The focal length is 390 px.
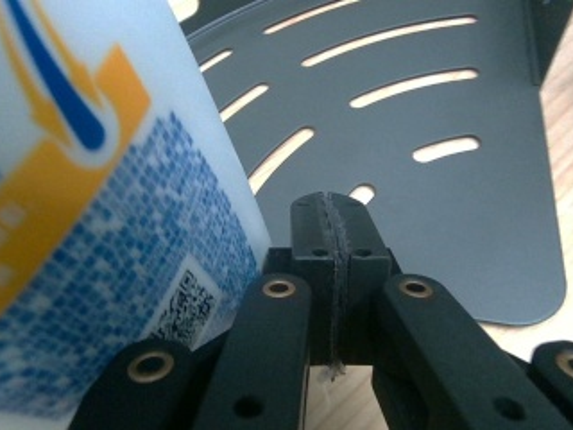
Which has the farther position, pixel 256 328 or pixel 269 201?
pixel 269 201

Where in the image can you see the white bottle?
(43, 206)

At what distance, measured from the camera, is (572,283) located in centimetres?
11.6

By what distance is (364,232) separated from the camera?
0.274 ft

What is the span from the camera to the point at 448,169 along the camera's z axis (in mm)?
145

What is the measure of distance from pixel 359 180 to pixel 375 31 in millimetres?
95

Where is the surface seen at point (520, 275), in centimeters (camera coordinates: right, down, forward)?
(7.2, 1.9, 11.9)

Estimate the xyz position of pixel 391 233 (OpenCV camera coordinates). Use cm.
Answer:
(3.6, 0.7, 13.5)

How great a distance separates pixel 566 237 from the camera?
12.3cm

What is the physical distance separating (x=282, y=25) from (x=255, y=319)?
19.6 centimetres

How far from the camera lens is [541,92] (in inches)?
6.20

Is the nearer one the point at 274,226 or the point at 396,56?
the point at 274,226

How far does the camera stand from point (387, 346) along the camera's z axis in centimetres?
7.0

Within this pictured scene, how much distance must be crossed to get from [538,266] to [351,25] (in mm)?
149

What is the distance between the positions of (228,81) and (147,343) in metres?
0.160

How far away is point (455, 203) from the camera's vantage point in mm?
137

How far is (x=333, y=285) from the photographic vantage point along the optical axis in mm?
78

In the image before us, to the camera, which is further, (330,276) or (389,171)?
(389,171)
